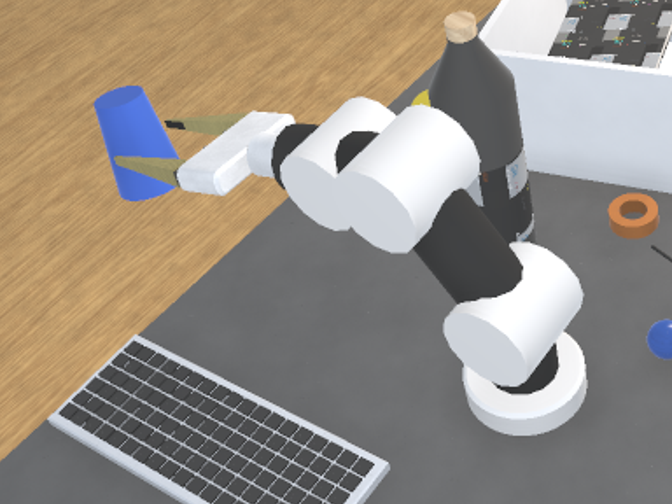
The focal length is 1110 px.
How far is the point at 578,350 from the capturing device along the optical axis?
108.5 cm

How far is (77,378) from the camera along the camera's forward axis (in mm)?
2571

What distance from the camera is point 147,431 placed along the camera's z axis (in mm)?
1165

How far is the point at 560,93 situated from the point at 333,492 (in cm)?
50.8

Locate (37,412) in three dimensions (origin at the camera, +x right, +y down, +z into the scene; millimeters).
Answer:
(-645, 348, 2527)

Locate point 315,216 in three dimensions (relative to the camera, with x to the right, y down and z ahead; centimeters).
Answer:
(-2.0, -3.6, 112.1)

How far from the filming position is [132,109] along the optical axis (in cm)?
125.1

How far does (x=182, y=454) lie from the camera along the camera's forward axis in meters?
1.13

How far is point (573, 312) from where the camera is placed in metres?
1.03

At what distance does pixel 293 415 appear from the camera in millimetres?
1139

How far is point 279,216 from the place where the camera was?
1.39 m

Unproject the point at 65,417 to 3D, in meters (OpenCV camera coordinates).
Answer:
(-0.280, 0.172, 1.205)

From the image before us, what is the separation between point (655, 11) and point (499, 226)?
0.32 meters

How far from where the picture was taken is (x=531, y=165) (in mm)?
1335
